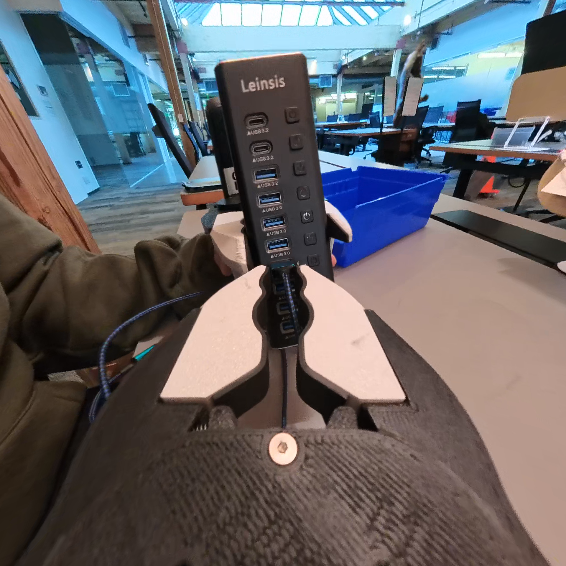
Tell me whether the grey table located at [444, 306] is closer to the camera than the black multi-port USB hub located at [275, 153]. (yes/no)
No.
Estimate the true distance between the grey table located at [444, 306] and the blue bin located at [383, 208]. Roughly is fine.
0.16 m.
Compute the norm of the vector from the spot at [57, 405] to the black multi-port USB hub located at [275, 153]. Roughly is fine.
0.29 m.
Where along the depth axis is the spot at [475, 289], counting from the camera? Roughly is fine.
0.32 m.
